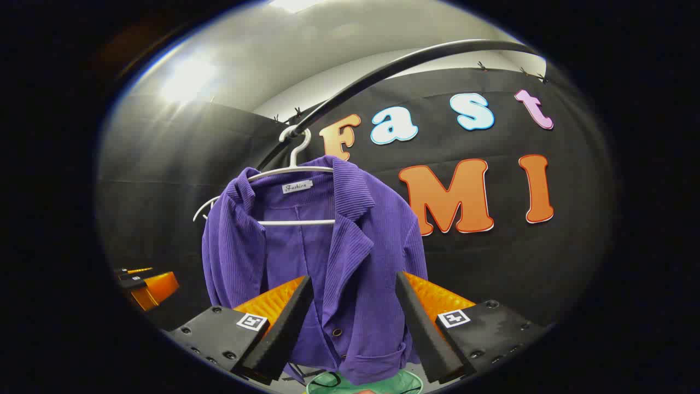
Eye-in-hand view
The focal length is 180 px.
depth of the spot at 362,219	0.253 metres
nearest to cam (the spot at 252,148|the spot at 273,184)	The spot at 273,184
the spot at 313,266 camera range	0.283 metres
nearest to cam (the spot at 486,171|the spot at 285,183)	The spot at 285,183
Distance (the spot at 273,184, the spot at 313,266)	0.182 metres
